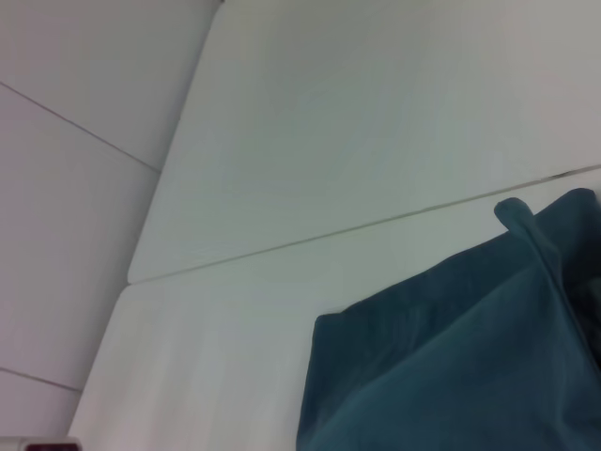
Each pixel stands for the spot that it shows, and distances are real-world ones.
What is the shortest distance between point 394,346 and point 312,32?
19.72 inches

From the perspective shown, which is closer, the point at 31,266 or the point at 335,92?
the point at 335,92

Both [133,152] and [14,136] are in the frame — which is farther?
[133,152]

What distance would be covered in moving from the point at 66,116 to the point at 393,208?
62.5 cm

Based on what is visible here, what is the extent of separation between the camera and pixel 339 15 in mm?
744

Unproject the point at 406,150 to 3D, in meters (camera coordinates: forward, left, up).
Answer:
(0.528, -0.093, 0.071)

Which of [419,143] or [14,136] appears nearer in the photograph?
[419,143]

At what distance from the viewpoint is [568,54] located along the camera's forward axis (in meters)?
0.438

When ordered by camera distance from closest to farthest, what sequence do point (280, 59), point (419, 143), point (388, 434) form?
point (388, 434)
point (419, 143)
point (280, 59)

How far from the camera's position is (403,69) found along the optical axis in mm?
587

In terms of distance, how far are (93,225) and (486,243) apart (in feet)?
2.229

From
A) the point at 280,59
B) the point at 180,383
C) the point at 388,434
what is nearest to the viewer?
the point at 388,434

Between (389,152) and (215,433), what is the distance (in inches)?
12.57

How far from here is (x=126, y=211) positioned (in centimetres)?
94.6

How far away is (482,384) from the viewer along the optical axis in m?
0.370

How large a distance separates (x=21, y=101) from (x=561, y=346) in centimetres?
81.9

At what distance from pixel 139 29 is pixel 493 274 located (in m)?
0.831

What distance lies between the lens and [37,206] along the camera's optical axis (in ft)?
2.808

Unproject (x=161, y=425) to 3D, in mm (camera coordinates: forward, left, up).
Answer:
(631, 159, -217)

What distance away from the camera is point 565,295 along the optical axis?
0.346 m

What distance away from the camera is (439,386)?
0.393 meters

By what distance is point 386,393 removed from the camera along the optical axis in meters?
0.423

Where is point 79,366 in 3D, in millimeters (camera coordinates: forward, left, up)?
(866, 342, -210)
